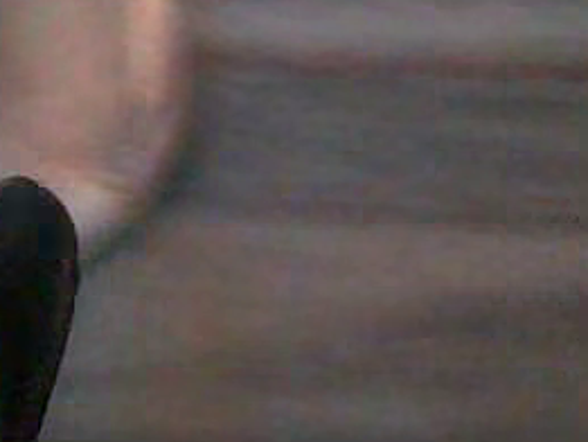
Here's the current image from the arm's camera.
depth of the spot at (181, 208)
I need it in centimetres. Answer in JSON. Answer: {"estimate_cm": 14.9}
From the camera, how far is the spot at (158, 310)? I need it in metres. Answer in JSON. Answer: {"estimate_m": 0.137}
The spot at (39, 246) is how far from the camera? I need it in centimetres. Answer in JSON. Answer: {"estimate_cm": 8.8}
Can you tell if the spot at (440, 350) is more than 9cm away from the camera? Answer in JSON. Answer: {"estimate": true}
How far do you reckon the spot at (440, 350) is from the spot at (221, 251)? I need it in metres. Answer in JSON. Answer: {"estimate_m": 0.037}
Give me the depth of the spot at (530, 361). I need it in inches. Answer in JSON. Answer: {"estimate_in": 5.1}
